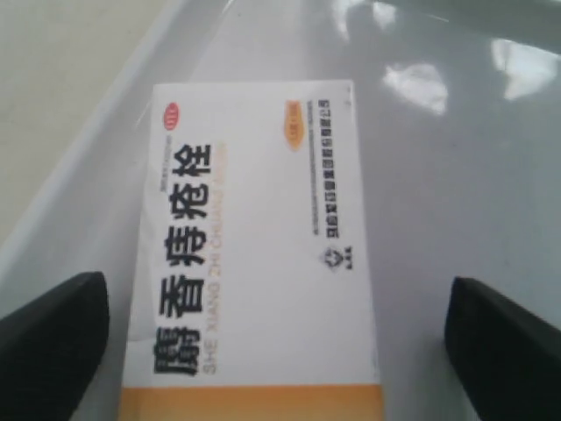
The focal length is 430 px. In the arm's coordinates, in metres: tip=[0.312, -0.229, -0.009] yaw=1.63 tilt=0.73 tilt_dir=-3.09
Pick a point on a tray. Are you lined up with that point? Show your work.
Tray: pixel (456, 175)
Spot straight below the gripper: (284, 310)
Offset right in the image ≈ 0.058 m
Offset up in the image ≈ 0.044 m
Image right, in the arm's axes = (cos(yaw), sin(yaw)) = (cos(1.63), sin(1.63)) = (-0.059, 0.998)
Image up, in the arm's axes = (-sin(yaw), cos(yaw)) = (-0.998, -0.059)
Move = offset right * image right + offset up * image up = 0.058 * (-0.059, 0.998) + 0.044 * (-0.998, -0.059) = (-0.047, 0.055) m
New position = tip + move = (0.312, -0.229) + (-0.047, 0.055) = (0.265, -0.174) m
Length of the move = sqrt((-0.047)^2 + 0.055^2) = 0.072 m
Lined up (within 0.02 m)? 0.072 >= 0.02, so no
